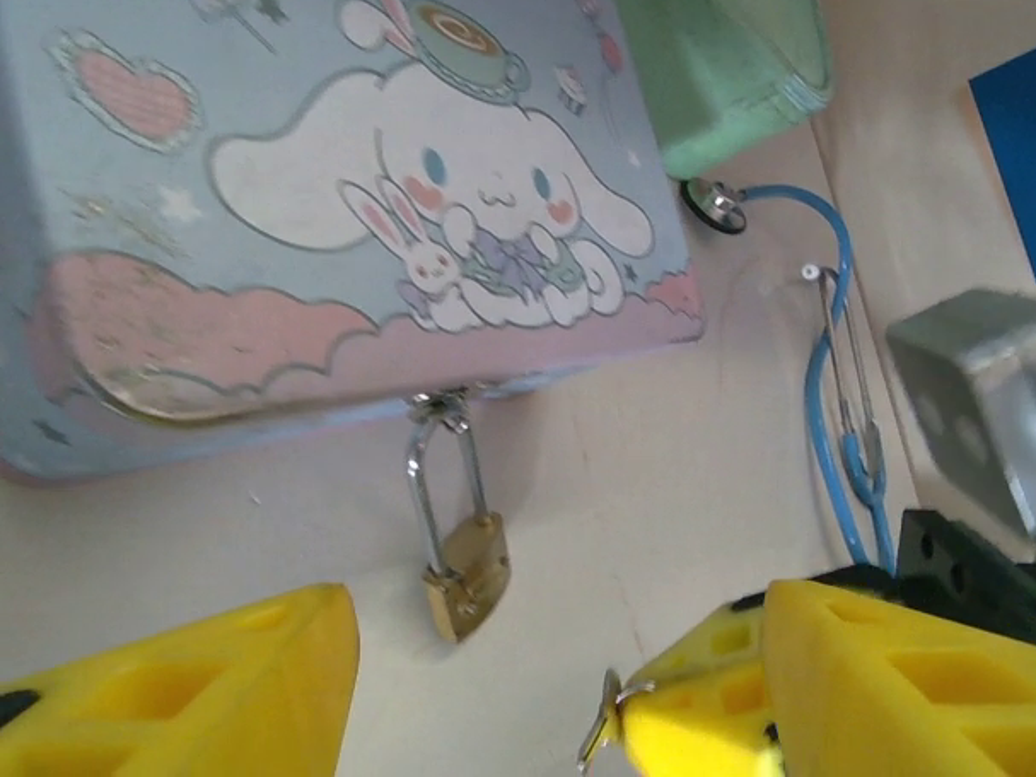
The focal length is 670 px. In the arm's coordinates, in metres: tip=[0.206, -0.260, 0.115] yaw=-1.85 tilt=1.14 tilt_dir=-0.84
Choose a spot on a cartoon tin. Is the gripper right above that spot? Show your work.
Cartoon tin: at (342, 180)
Spot straight below the gripper: (430, 626)
Error right in the picture ~ -0.028 m
Error up in the picture ~ 0.074 m
Picture right, in the arm's axes = (cos(yaw), sin(yaw)) = (cos(-1.85), sin(-1.85)) = (-0.276, -0.961)
Picture up, in the arm's axes = (-sin(yaw), cos(yaw)) = (0.961, -0.276)
Move = error right * picture right + error up * picture up = -0.028 * (-0.276, -0.961) + 0.074 * (0.961, -0.276) = (0.079, 0.006) m
Target = tip + move = (0.206, -0.260) + (0.079, 0.006) = (0.285, -0.254) m
Distance to move = sqrt(0.079**2 + 0.006**2) = 0.079 m
Lined up (within 0.02 m)? 0.079 >= 0.02, so no
